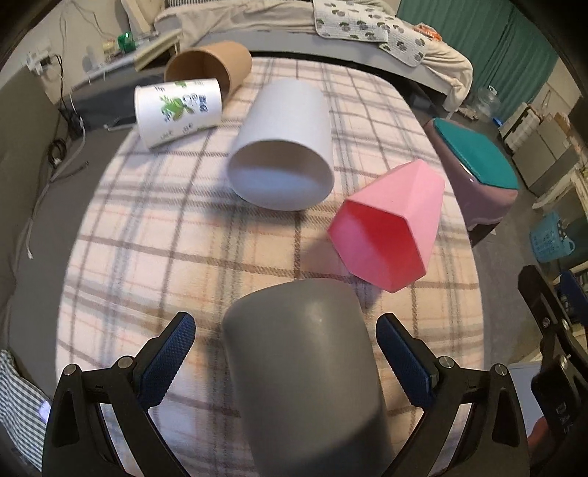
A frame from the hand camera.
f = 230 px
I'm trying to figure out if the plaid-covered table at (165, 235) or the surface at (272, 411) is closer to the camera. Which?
surface at (272, 411)
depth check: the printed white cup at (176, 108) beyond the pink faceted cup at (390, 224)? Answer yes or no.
Yes.
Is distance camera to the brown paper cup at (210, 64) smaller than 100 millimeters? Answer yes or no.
No.
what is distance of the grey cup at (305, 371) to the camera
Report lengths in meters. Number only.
0.072
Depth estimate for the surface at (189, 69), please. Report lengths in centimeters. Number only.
18.7
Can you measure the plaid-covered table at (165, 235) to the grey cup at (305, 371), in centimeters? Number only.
14.2
